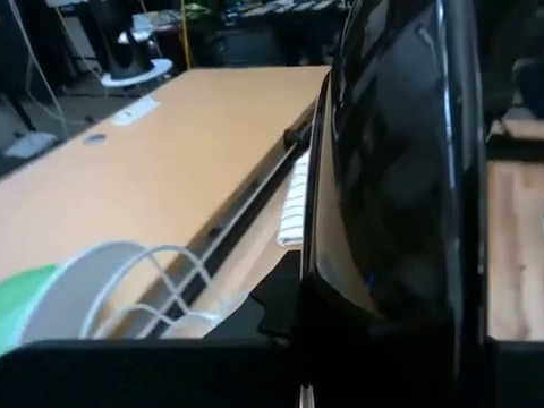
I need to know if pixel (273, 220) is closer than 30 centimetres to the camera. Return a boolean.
false
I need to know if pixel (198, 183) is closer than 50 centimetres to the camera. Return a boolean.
false
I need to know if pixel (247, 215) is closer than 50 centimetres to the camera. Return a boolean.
false
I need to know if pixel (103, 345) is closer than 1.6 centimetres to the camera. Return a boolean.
false
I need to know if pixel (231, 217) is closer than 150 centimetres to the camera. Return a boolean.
true
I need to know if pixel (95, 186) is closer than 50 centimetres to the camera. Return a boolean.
false
